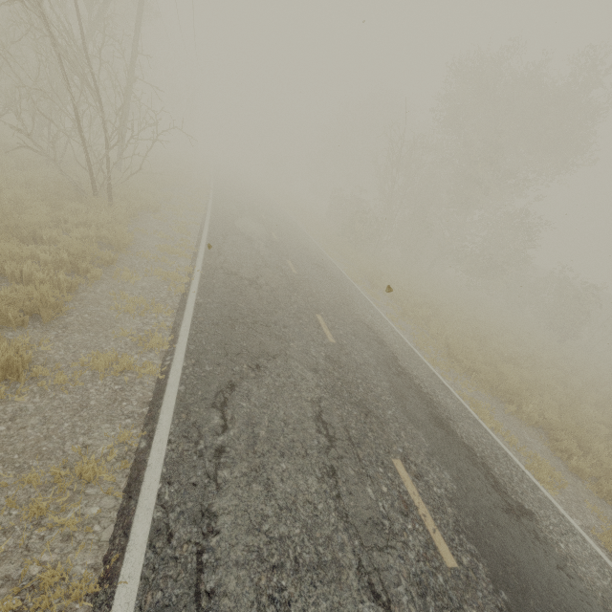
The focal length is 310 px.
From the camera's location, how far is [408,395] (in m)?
7.19

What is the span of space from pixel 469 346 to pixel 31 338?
45.3 feet

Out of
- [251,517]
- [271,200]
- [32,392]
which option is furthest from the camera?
[271,200]

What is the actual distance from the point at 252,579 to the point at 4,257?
6.88 metres

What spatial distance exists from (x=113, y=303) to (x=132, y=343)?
1415 mm

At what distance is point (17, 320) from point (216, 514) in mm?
4287

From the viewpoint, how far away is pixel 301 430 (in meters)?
4.87

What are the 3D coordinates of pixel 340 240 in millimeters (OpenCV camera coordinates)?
(2800, -5255, 24547)

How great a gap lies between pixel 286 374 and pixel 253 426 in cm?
157

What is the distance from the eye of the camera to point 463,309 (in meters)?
19.7

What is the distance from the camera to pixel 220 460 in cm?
394

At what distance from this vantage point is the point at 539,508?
18.2 feet

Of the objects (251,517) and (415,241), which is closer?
(251,517)

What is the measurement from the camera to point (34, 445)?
3.46 metres

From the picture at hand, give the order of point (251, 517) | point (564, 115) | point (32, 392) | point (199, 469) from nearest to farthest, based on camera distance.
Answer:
1. point (251, 517)
2. point (199, 469)
3. point (32, 392)
4. point (564, 115)

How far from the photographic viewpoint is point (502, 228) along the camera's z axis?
81.8 feet

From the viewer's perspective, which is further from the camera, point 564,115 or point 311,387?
point 564,115

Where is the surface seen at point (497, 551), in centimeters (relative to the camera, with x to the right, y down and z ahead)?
(268, 342, 427)

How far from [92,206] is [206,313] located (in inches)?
244

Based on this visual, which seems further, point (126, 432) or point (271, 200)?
point (271, 200)

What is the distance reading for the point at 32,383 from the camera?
4.10 metres
